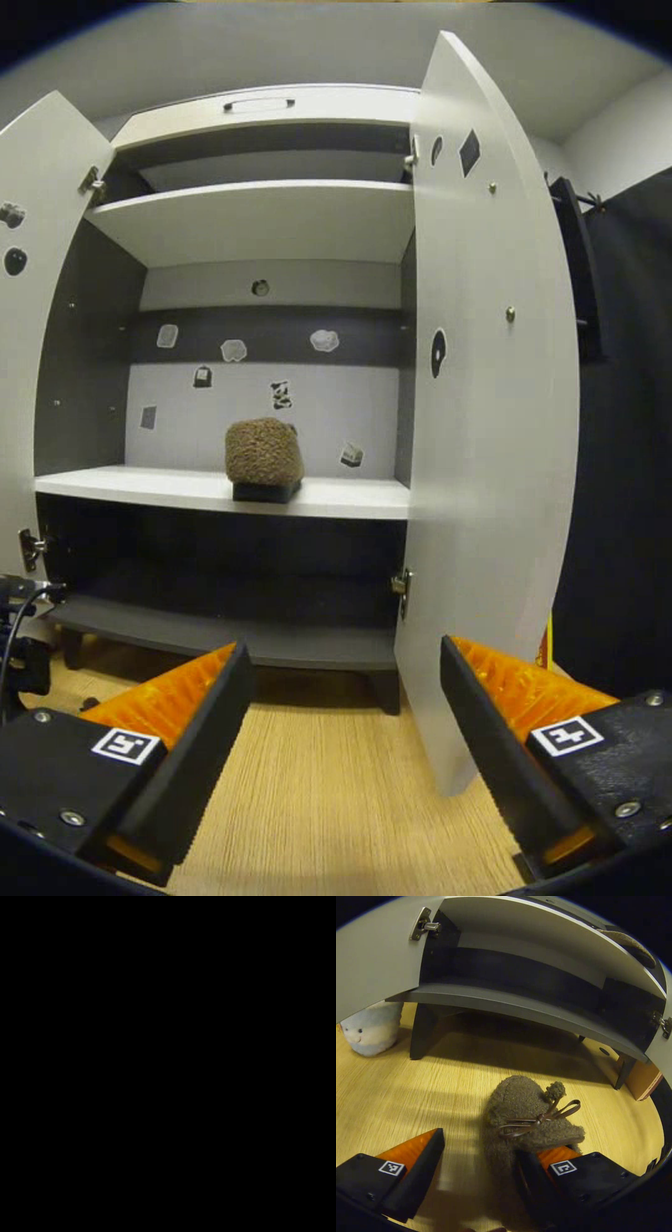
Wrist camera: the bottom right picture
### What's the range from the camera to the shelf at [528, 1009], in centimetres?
About 14.8 cm from the camera.

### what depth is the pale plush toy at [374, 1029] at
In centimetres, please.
Estimated at 15.5 cm.

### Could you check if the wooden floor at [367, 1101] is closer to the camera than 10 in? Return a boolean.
true

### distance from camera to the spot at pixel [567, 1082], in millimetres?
267 mm or so.

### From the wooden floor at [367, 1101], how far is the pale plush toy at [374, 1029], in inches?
About 4.8 in, straight-line.

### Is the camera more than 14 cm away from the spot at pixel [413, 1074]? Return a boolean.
true

